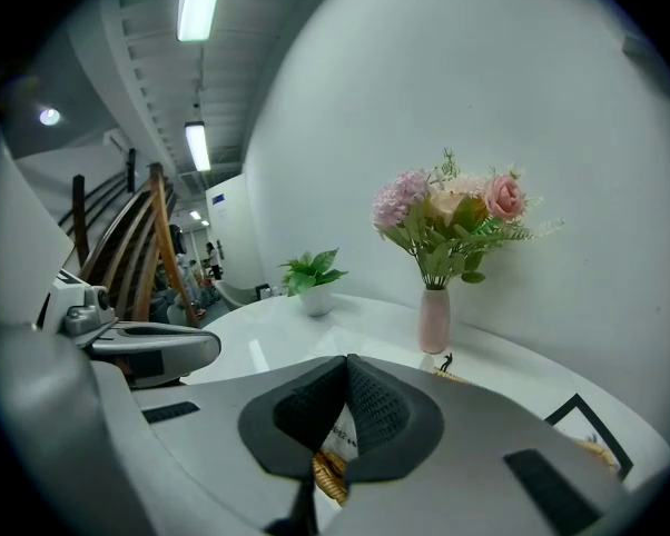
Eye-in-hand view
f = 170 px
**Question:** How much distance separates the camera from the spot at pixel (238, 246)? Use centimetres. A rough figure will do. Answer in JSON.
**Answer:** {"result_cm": 251}

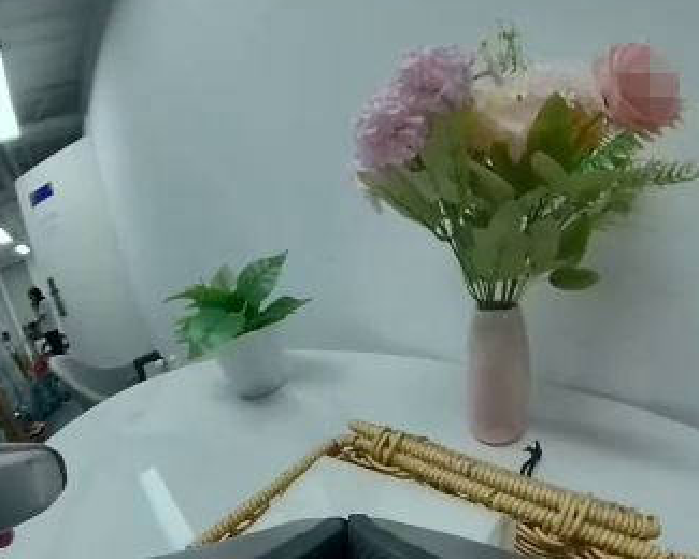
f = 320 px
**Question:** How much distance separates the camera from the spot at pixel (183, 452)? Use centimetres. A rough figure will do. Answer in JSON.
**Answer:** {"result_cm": 33}

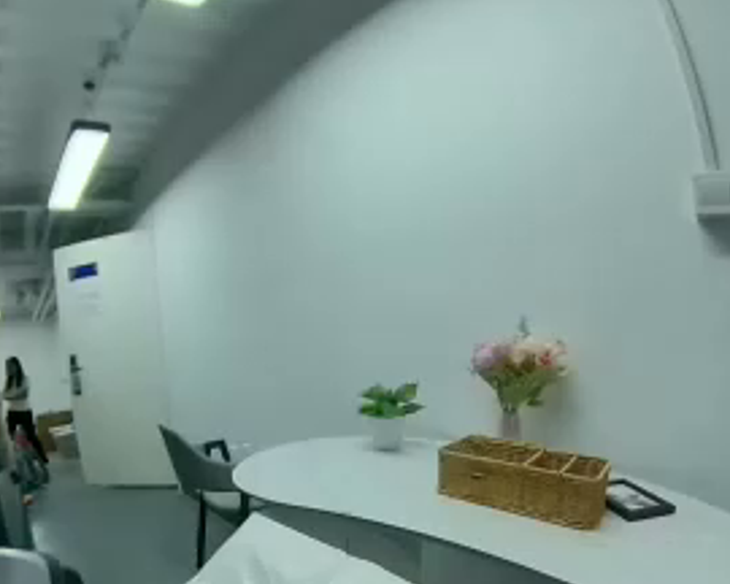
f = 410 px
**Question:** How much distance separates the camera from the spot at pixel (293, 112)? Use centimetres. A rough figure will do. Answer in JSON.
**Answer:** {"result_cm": 177}

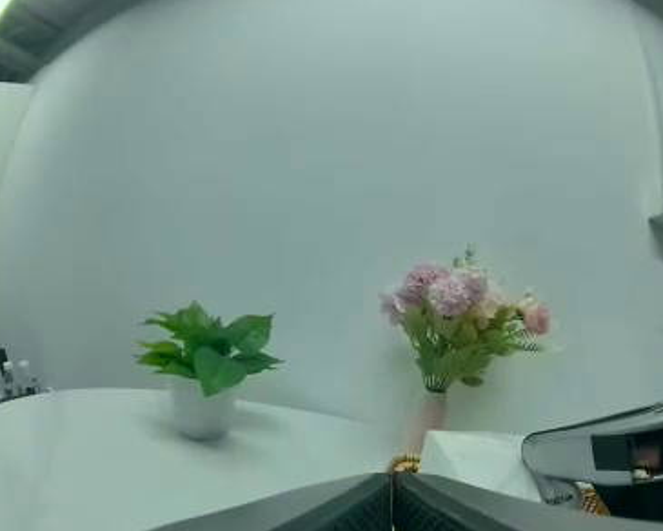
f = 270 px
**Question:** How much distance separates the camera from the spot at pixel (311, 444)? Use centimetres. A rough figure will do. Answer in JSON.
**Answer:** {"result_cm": 37}

